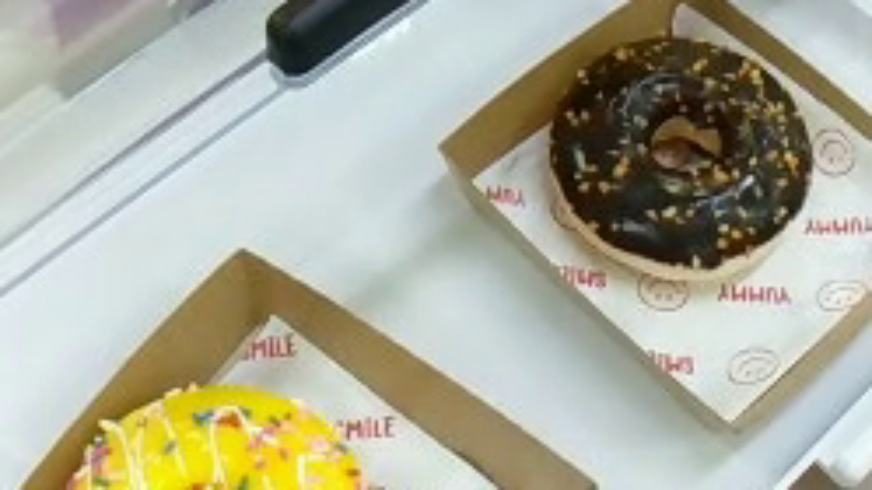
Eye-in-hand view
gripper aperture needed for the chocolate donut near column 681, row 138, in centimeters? roughly 9.2 cm
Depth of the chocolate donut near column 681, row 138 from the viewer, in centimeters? roughly 44.0 cm
